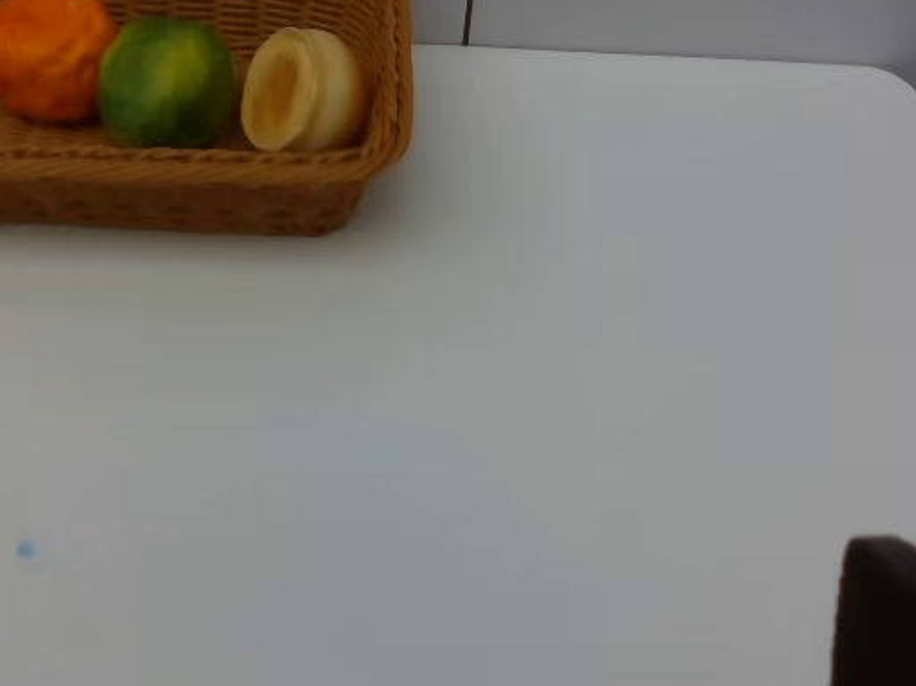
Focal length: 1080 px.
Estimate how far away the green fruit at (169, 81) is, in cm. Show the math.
Real size: about 6.7 cm
Opposite edges: (99, 81), (234, 81)
Size in pixels = 234 - 99 = 135 px
Depth = focal length * real size / size in pixels = 1080 * 6.7 / 135 = 53.6 cm
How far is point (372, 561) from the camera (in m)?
0.424
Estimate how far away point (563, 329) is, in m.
0.510
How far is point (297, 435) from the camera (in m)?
0.464
